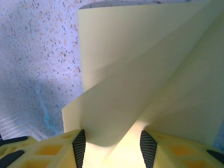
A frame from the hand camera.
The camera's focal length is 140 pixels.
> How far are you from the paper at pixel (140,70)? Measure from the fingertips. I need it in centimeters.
4.9
